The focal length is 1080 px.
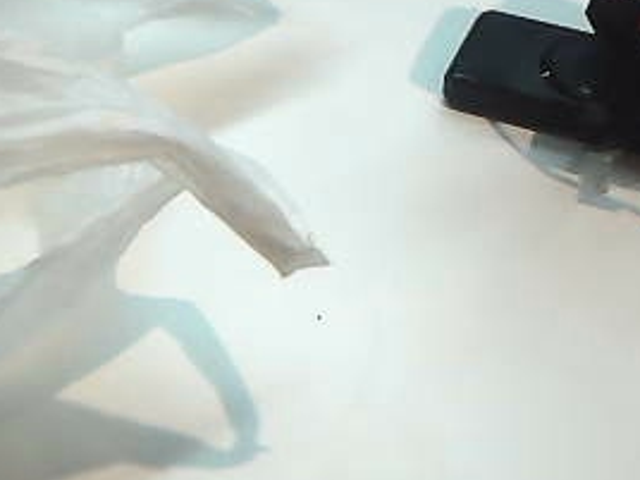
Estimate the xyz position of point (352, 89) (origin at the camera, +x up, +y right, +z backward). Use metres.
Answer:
(0.075, 0.016, -0.538)

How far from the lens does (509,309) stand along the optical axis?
435 millimetres

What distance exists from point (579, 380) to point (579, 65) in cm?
17.7

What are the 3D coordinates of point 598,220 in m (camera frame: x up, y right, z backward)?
(0.008, 0.121, -0.474)

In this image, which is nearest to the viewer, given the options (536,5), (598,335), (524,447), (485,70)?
(524,447)

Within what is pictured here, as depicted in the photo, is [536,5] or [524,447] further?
[536,5]

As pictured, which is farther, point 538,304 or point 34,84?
point 538,304

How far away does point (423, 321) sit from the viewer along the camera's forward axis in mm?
429

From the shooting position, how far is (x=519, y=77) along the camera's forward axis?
519mm

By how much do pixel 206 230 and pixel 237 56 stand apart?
0.130 meters

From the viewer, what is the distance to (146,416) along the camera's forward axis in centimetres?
39.2

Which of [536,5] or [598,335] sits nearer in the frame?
[598,335]

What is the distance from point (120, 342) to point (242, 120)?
14.5 cm

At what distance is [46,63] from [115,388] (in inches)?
6.29

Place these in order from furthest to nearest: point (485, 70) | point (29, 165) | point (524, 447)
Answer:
point (485, 70), point (524, 447), point (29, 165)

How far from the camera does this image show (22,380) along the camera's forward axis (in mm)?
402

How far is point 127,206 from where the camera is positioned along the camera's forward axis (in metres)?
0.353

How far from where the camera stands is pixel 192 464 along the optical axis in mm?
378

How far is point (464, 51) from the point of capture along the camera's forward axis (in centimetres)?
53.4

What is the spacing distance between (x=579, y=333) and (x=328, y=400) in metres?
0.105

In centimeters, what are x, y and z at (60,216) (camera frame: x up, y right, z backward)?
(1.0, -11.0, -45.8)

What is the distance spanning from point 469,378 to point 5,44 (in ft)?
0.709

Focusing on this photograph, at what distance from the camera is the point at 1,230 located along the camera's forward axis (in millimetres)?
454
